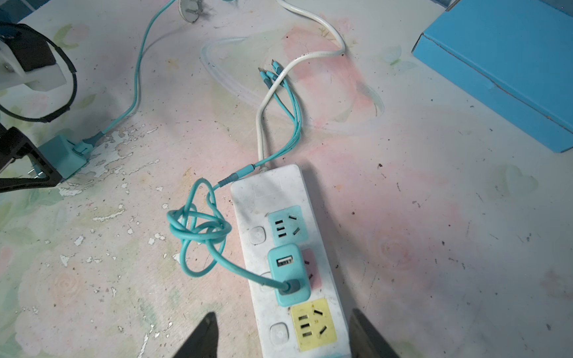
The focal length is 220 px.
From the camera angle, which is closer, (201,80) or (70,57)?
(201,80)

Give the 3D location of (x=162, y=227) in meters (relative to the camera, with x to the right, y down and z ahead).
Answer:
(-0.148, 0.055, 0.257)

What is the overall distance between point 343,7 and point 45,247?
1.665ft

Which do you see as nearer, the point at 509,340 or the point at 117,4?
the point at 509,340

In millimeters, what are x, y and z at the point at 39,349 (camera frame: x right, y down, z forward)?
(-267, 171, 218)

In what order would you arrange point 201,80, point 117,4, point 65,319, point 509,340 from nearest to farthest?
point 509,340 → point 65,319 → point 201,80 → point 117,4

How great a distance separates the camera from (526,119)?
266mm

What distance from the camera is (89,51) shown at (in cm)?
36.0

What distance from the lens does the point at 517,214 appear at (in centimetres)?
24.3

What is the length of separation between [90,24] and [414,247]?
1.901 ft

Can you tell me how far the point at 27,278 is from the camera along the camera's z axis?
244mm

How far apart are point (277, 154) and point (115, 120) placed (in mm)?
245

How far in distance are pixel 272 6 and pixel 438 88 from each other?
271 mm

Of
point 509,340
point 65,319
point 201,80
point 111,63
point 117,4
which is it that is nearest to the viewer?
point 509,340

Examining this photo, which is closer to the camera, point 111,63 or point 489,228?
point 489,228

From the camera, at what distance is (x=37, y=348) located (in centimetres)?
21.9

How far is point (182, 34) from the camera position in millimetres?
361

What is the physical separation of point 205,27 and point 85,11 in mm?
230

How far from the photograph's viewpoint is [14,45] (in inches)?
7.87

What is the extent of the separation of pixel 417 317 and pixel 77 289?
1.202 feet

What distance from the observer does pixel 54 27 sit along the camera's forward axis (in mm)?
383

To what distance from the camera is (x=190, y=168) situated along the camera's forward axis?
281 millimetres

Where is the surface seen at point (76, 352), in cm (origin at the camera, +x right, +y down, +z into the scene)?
(-22.2, 17.1, 21.6)
